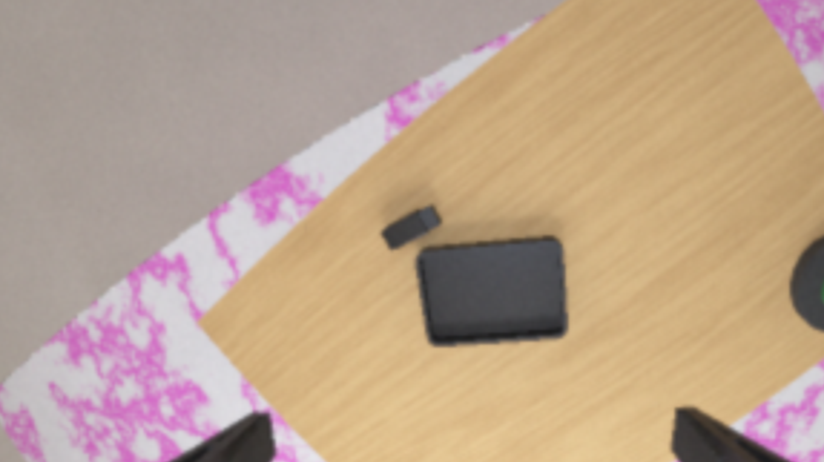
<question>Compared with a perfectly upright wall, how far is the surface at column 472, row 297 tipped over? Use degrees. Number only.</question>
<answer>90</answer>
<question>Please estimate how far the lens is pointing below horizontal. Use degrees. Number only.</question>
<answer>72</answer>
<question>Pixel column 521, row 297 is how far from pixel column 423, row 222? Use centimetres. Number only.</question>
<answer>10</answer>
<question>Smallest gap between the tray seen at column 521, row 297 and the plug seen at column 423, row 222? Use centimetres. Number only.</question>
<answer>1</answer>
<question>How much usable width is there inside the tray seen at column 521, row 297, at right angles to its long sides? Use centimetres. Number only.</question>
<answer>8</answer>
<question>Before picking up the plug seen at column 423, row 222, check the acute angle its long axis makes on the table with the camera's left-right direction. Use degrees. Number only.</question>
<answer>30</answer>
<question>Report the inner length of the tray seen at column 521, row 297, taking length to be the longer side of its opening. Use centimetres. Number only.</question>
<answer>11</answer>
